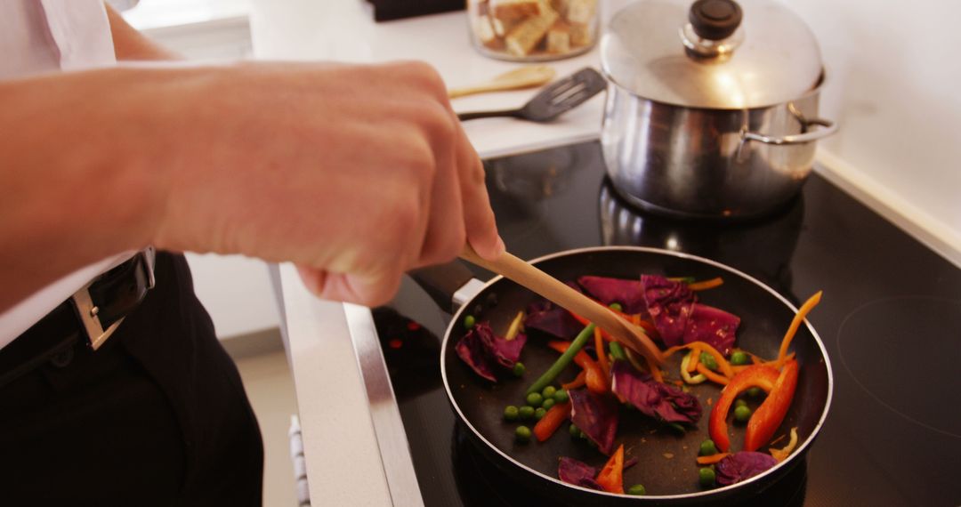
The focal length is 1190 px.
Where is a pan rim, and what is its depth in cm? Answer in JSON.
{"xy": [648, 496], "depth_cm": 66.5}
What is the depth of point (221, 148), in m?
0.521
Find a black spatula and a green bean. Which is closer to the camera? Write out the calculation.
Black spatula: at (552, 98), depth ~ 115.1 cm
Green bean: at (562, 360), depth ~ 80.4 cm
Compare the depths: 80.4 < 115.1
Answer: green bean
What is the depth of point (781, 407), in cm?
75.8
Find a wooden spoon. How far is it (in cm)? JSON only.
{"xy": [568, 300], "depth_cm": 75.1}
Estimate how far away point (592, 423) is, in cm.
74.5
